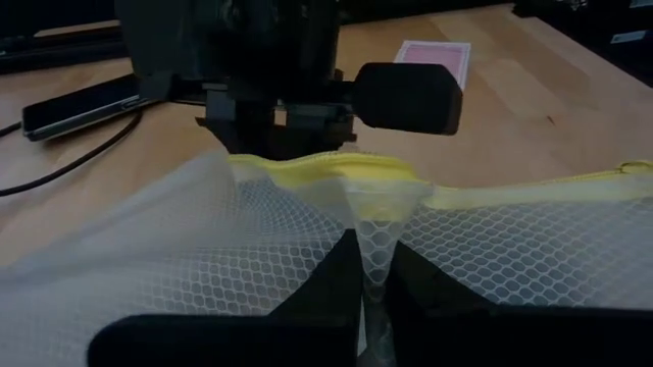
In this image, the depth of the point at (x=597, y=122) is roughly 24.9 centimetres.
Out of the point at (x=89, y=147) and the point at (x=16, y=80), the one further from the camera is the point at (x=16, y=80).
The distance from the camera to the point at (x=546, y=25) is 37.5 centimetres.
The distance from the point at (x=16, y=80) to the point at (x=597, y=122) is 64.3 centimetres.
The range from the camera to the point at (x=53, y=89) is 39.6 centimetres.
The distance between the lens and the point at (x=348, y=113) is 16.9 centimetres.
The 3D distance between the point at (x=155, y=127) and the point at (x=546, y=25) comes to 43.8 centimetres.
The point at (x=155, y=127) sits 31.1 centimetres from the camera.
